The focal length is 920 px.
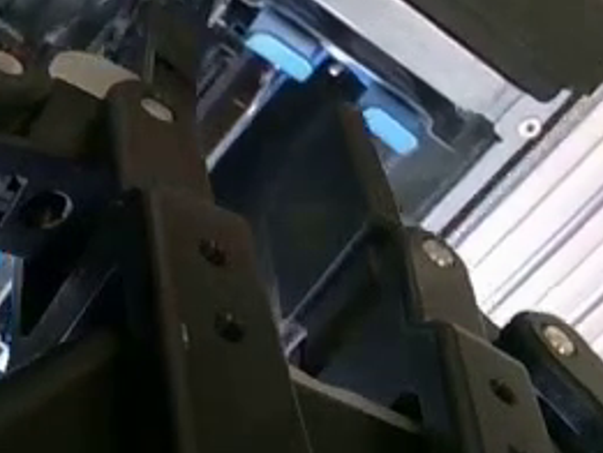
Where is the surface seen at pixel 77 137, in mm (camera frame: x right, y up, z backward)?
(-26, 10, -104)

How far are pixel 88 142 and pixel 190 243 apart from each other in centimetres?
2.5

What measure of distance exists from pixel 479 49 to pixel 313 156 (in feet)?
0.223

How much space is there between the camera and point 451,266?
0.394ft

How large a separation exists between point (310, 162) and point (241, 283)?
5.9cm

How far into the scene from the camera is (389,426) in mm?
93

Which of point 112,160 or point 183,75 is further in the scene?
point 183,75

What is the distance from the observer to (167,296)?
0.081m

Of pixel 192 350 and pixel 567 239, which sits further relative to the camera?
pixel 567 239

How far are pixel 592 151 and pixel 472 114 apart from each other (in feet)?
0.733

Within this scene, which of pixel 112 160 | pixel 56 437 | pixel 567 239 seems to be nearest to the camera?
pixel 56 437

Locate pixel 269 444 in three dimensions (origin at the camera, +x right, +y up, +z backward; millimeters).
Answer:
(-3, -17, -73)

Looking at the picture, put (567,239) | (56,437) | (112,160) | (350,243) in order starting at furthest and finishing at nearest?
(567,239), (350,243), (112,160), (56,437)

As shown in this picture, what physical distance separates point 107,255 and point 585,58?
0.455 ft

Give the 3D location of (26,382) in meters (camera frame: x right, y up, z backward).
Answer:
(-0.023, -0.013, -0.075)

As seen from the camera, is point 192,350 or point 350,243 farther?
point 350,243

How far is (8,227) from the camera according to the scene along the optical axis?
0.102 meters

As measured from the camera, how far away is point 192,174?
0.107 m

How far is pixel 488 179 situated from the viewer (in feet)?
0.708

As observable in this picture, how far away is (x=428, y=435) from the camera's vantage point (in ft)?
0.307

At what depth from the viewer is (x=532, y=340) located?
117 mm

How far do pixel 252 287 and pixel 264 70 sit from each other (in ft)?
0.431

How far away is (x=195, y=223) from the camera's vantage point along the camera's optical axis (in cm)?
9.1
